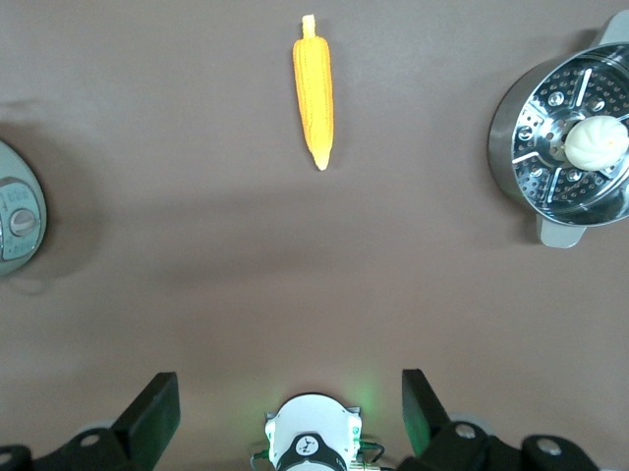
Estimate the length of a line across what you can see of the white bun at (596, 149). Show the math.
Physical size ≈ 7.7 cm
Edge pixels: (596, 116), (596, 171)
Size in pixels = 171 - 116 = 55 px
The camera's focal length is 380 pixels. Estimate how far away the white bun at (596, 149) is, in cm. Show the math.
Depth = focal length * physical size / size in pixels = 380 * 7.7 / 55 = 53.2 cm
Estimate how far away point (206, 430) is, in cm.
75.7
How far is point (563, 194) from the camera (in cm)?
58.7
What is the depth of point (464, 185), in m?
0.597
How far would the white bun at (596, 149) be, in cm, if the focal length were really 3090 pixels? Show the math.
Depth = focal length * physical size / size in pixels = 3090 * 7.7 / 55 = 432.6 cm
